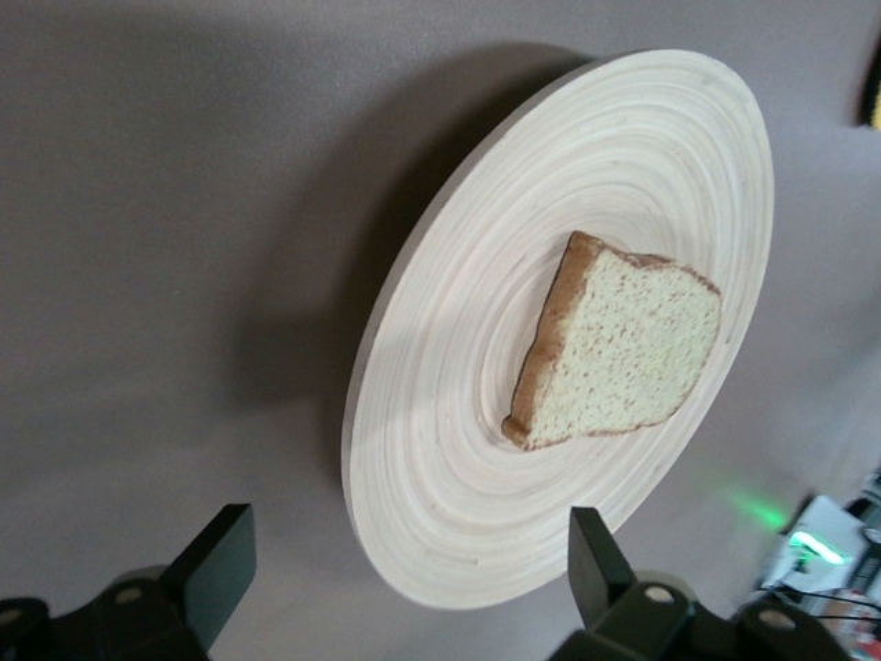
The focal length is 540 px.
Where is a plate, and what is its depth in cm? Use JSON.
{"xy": [454, 453], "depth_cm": 27.4}
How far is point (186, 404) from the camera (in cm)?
19.6
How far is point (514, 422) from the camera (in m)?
0.291
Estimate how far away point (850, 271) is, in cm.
63.5
